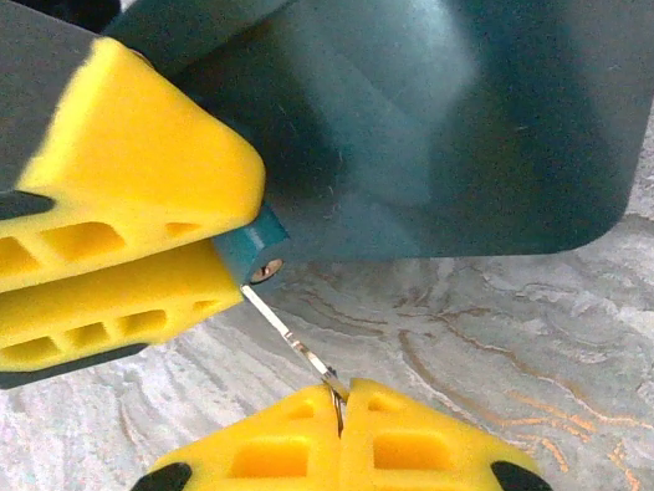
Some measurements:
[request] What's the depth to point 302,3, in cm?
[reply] Roughly 7.3 centimeters
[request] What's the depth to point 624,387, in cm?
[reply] Roughly 12.1 centimeters
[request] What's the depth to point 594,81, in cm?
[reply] Roughly 7.7 centimeters
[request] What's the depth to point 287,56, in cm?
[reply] Roughly 8.3 centimeters
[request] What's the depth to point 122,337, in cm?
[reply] Roughly 10.9 centimeters
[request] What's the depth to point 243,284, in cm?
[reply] Roughly 10.1 centimeters
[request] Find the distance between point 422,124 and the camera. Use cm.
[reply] Roughly 8.1 centimeters
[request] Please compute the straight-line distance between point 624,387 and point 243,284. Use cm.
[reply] Roughly 9.8 centimeters
